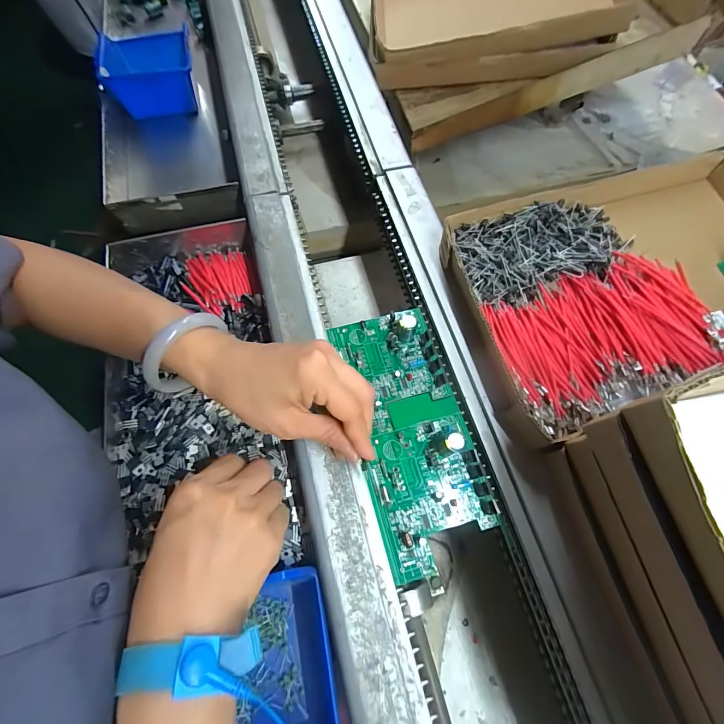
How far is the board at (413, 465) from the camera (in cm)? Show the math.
Edge pixels: (367, 320), (438, 576)
Real size ≈ 22.1 cm
Size in pixels = sqrt((438 - 367)^2 + (576 - 320)^2) = 266 px
Focal length ≈ 360 px
Depth = focal length * real size / size in pixels = 360 * 22.1 / 266 = 29.9 cm
